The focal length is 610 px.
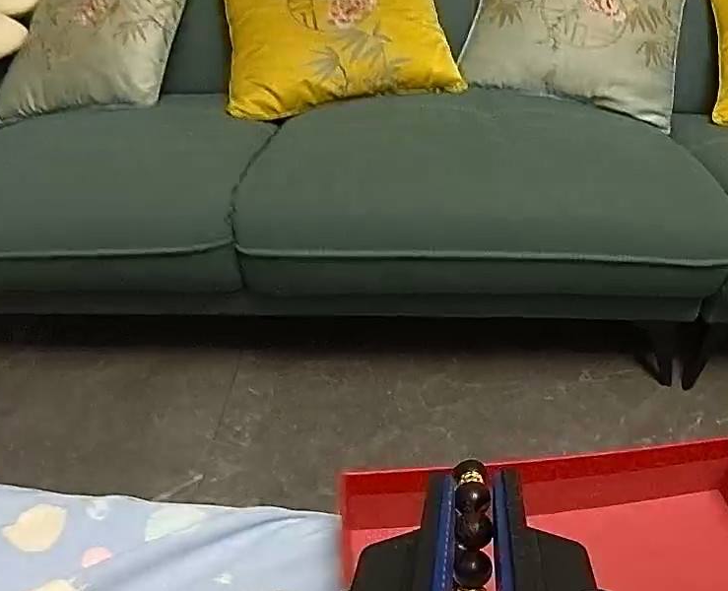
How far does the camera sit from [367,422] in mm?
933

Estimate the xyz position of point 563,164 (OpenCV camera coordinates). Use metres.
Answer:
(0.275, -0.189, 0.814)

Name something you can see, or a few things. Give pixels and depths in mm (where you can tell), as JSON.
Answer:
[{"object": "green sofa", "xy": [476, 181], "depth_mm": 783}, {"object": "dark bead bracelet", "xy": [470, 570]}]

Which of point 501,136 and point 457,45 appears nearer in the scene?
point 501,136

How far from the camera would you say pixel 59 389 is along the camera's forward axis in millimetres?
1011

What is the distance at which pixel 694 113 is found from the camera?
1.06m

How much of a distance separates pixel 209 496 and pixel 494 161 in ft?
2.02

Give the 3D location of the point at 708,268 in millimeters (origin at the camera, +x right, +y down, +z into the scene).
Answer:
(477, -45, 756)

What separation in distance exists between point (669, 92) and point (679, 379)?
1.780 ft

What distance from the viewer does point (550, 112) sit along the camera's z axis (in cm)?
96.2

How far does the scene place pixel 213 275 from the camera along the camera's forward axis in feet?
2.72

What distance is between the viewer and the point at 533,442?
0.88 metres

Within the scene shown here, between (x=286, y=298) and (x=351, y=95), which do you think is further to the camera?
(x=351, y=95)

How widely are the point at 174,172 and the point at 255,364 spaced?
374 millimetres

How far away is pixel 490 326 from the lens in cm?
111.8

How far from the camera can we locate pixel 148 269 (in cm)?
81.7

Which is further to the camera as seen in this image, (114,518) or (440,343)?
(440,343)

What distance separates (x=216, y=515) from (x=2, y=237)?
703 mm
